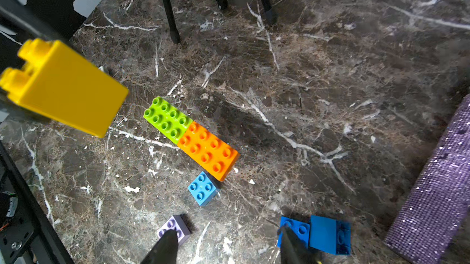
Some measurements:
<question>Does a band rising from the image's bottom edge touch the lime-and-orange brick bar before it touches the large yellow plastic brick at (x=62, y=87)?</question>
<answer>Yes.</answer>
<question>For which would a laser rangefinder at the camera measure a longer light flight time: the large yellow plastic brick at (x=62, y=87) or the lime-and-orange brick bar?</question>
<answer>The lime-and-orange brick bar.</answer>
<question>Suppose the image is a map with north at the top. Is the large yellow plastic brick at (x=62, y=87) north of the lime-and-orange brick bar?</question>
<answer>Yes.</answer>
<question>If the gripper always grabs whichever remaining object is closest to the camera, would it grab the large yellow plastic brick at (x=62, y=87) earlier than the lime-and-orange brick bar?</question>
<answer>Yes.</answer>
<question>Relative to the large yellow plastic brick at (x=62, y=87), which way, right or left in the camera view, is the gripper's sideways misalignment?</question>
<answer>Right.</answer>
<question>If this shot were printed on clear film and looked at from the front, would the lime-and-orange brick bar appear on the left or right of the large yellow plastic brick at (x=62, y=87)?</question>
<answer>Right.</answer>
